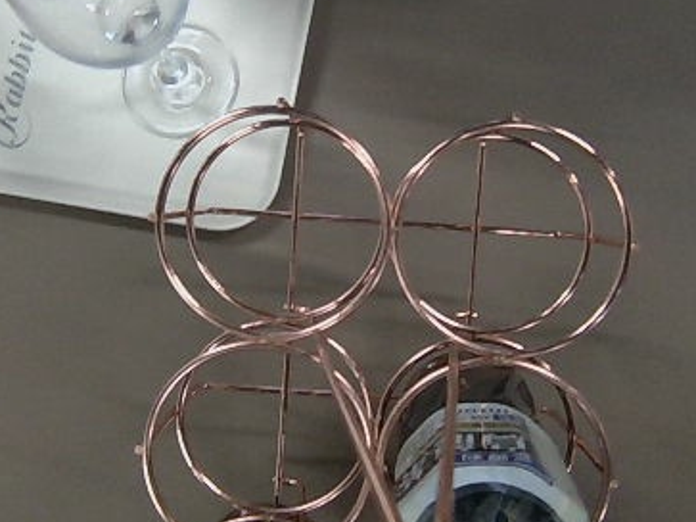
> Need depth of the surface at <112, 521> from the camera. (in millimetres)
509
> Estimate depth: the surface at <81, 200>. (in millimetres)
535
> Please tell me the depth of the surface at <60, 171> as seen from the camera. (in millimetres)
540
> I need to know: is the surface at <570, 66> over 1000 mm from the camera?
No.
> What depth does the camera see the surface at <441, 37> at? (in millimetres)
541
